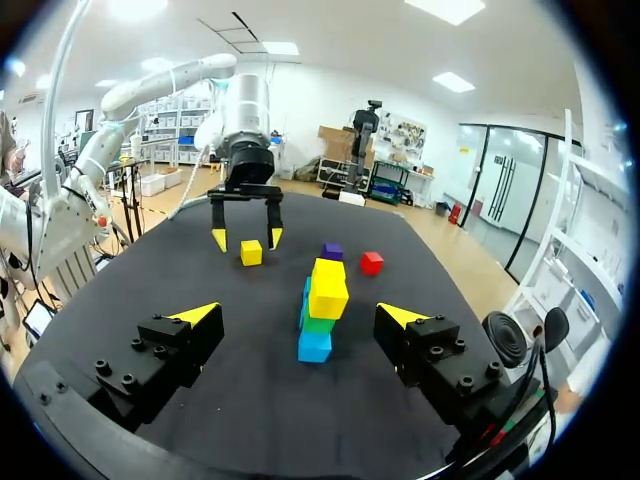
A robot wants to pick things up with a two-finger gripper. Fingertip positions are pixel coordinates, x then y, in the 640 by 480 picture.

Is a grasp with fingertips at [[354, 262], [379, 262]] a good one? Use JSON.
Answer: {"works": true}

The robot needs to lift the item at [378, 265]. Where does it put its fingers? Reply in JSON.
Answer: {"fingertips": [[354, 265], [384, 265]]}

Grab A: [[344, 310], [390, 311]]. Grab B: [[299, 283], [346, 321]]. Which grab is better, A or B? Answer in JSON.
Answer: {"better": "B", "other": "finger_hits_object"}

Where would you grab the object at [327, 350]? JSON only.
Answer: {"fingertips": [[296, 299], [347, 307]]}

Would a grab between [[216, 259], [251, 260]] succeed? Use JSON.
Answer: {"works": false, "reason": "finger_hits_object"}

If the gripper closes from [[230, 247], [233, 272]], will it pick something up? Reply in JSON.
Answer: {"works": false, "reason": "misses"}

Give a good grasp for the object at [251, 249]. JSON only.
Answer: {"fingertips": [[235, 257], [265, 255]]}

